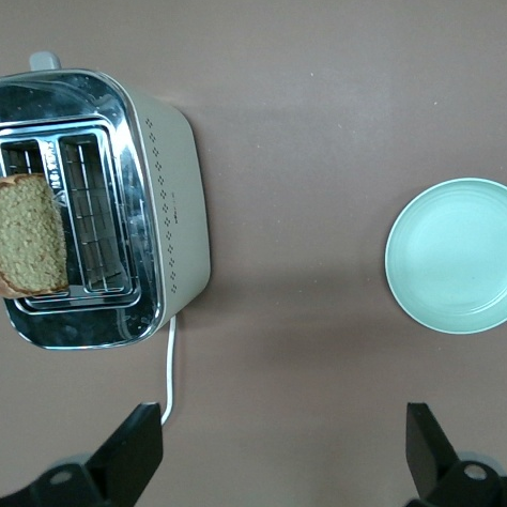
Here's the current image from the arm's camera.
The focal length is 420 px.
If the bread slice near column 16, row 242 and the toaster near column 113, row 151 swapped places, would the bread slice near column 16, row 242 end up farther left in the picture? no
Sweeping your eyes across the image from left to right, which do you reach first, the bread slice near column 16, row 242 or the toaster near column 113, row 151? the bread slice
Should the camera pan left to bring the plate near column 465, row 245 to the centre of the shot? no
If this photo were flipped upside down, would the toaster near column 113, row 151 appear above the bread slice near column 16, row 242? no
